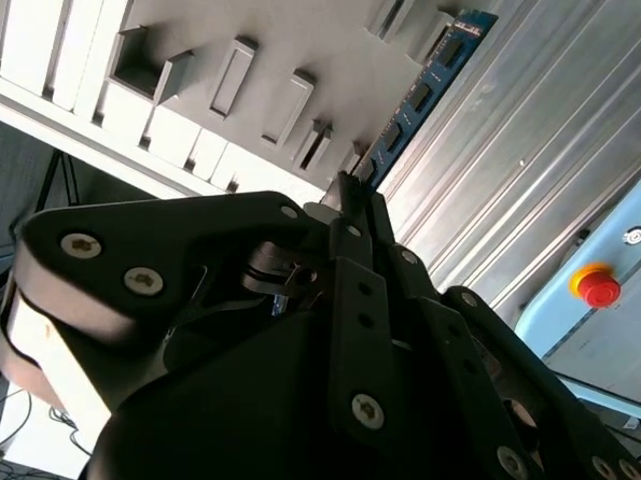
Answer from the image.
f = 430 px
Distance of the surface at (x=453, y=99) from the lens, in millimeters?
approximately 320 millimeters
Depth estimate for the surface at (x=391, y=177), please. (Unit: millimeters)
approximately 356 millimeters
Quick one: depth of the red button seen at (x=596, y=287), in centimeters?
approximately 34 centimeters
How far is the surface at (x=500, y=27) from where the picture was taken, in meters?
approximately 0.29 meters
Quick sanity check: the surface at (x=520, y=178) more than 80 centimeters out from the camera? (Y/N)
N
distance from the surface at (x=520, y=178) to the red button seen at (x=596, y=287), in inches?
approximately 4 inches
